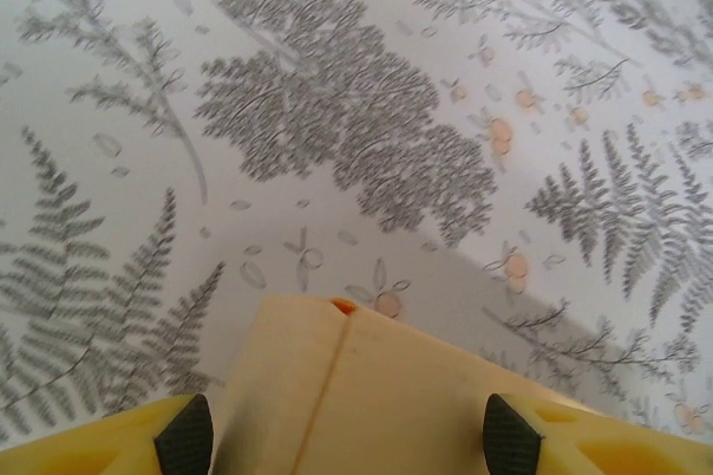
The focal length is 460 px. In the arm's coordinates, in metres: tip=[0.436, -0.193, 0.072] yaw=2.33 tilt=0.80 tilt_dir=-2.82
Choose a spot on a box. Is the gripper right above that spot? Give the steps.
Box: at (347, 437)
Where the gripper would land: (348, 416)
Error right in the image ≈ -0.005 m
Error up in the image ≈ -0.002 m
Image right, in the arm's axes = (cos(yaw), sin(yaw)) = (cos(2.33), sin(2.33)) = (-0.688, 0.725)
Image up, in the arm's axes = (-sin(yaw), cos(yaw)) = (-0.725, -0.688)
Move = error right × image right + error up × image up = -0.005 × (-0.688, 0.725) + (-0.002) × (-0.725, -0.688) = (0.005, -0.002) m
Goal = tip + move = (0.436, -0.193) + (0.005, -0.002) = (0.441, -0.195) m
Distance to move = √(0.005² + (-0.002)²) = 0.005 m
Lined up (within 0.02 m)? 0.005 < 0.02, so yes
